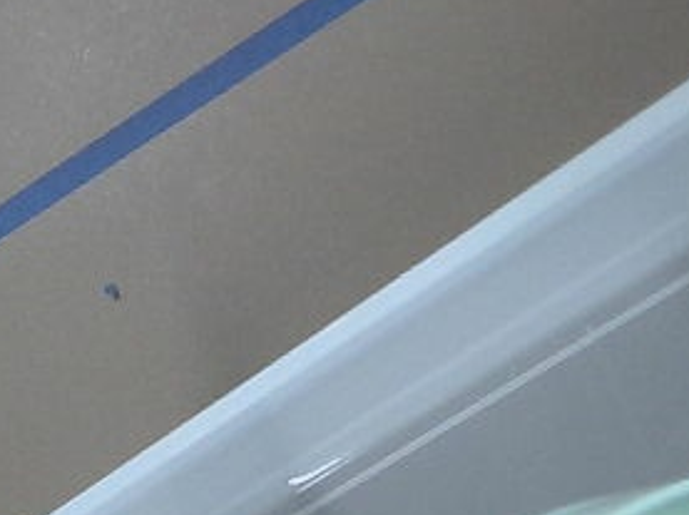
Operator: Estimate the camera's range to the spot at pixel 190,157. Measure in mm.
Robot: about 336 mm
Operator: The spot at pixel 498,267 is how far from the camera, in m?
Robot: about 0.210 m
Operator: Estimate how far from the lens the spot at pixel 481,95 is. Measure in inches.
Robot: about 11.9 in
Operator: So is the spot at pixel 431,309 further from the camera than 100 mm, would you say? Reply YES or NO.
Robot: YES
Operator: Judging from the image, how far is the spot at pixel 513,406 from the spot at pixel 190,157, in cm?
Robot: about 11.8 cm
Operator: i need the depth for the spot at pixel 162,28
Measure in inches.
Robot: about 13.5 in
